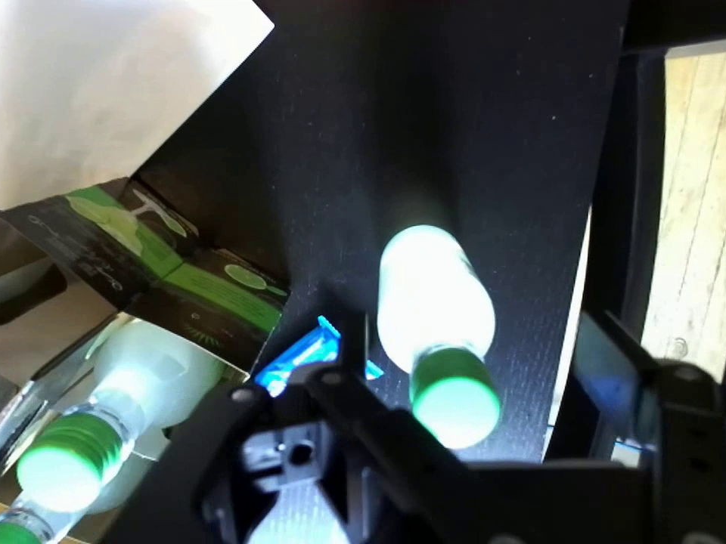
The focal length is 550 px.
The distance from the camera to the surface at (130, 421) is 7.8 in.
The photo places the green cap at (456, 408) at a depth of 6.3 in.
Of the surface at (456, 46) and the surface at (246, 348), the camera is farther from the surface at (456, 46).
